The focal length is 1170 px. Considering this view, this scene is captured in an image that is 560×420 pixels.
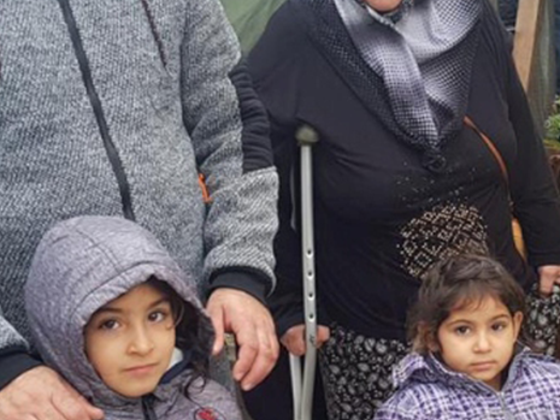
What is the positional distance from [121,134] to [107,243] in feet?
0.84

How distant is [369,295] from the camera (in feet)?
9.68

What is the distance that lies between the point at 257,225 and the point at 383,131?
1.90 feet

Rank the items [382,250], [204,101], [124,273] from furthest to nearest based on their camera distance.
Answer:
[382,250] → [204,101] → [124,273]

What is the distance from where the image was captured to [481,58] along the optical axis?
2.98 metres

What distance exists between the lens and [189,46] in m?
2.43

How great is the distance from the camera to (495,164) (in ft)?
9.61

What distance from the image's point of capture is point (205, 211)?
8.24 ft

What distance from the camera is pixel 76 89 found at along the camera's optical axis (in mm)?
2206

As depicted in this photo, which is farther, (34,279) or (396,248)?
(396,248)

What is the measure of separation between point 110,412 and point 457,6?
4.59 feet

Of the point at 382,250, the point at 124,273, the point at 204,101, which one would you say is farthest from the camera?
the point at 382,250

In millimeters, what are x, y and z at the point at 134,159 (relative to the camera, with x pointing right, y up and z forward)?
(-273, 96, 2269)

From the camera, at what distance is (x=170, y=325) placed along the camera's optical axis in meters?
2.21

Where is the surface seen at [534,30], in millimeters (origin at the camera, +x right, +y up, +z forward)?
(1082, 766, 4911)

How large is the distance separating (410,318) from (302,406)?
425mm

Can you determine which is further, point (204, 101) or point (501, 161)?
point (501, 161)

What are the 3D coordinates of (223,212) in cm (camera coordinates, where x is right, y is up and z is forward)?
(-11, 0, 243)

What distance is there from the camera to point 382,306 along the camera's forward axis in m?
2.94

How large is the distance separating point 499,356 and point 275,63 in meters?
0.94

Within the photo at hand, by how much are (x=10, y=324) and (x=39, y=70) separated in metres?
0.46

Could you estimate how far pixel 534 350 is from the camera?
2848 mm

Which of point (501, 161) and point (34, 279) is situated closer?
point (34, 279)
